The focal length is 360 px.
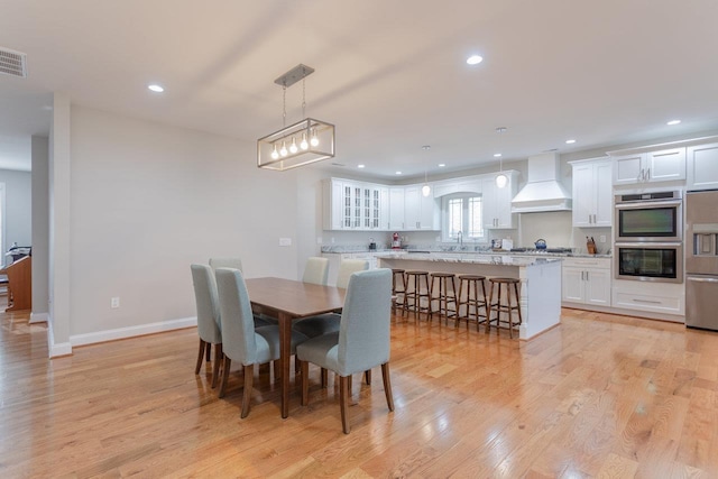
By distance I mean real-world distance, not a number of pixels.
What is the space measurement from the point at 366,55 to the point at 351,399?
8.72 feet

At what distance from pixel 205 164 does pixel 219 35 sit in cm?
265

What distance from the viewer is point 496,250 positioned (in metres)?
6.78

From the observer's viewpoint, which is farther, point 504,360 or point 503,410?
point 504,360

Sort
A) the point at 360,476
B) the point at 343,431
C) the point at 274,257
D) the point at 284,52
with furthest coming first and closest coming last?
the point at 274,257, the point at 284,52, the point at 343,431, the point at 360,476

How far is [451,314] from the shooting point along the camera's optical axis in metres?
5.14

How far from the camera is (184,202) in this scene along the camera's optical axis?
4.73 metres

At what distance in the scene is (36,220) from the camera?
16.6 feet

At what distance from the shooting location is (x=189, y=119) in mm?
4355

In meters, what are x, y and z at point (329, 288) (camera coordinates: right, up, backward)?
(-0.28, -0.46, -3.33)

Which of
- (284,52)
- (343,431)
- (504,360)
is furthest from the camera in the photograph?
(504,360)

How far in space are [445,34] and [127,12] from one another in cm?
210

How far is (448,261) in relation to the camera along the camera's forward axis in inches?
186

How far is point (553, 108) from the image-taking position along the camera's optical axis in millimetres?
3990

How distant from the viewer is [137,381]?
3000 millimetres

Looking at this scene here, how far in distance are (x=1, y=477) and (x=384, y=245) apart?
7433 mm

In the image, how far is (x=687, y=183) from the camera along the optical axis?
4.71 m

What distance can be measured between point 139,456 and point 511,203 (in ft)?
20.9

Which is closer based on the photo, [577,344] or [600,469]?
[600,469]

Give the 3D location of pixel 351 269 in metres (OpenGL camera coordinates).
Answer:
(-0.07, -0.29, -3.48)

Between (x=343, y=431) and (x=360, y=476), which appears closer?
(x=360, y=476)

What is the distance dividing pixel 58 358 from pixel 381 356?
3358 mm

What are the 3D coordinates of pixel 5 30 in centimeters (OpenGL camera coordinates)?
(-243, 143, -247)
